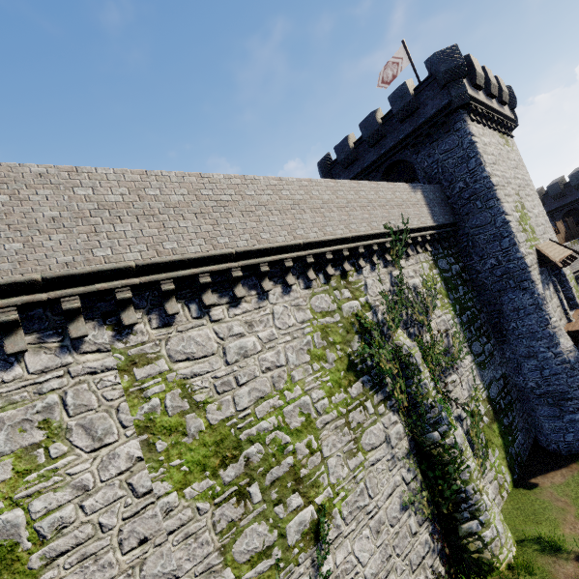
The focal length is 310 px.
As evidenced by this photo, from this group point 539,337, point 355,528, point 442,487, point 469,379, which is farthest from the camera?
point 539,337

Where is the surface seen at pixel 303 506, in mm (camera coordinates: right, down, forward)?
(408, 6030, 8449)

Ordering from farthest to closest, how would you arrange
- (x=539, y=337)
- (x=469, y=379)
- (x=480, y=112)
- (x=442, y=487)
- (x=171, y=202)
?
1. (x=480, y=112)
2. (x=539, y=337)
3. (x=469, y=379)
4. (x=442, y=487)
5. (x=171, y=202)

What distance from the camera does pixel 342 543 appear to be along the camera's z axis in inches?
346

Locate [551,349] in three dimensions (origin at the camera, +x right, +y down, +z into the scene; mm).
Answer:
(14049, 3228, 16211)

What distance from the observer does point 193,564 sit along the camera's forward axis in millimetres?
6630

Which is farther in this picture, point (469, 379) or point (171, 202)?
point (469, 379)

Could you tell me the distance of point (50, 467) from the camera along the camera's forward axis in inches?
230

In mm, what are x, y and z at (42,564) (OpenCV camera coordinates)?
(-4333, 4835, 5397)

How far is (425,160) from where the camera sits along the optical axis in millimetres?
19810

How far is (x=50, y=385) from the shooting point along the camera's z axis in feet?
20.4

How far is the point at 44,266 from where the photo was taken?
6333mm

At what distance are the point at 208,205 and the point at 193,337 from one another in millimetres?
3781

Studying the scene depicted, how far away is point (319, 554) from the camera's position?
26.8ft

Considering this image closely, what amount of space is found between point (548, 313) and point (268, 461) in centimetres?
1718

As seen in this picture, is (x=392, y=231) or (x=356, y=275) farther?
(x=392, y=231)

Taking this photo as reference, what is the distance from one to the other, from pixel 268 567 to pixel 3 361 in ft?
24.6

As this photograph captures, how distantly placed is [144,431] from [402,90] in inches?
873

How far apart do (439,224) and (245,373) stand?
1439 centimetres

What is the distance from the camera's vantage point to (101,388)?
666cm

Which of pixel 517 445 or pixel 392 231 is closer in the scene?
pixel 392 231

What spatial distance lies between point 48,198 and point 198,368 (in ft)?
16.4

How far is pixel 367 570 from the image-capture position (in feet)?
29.5
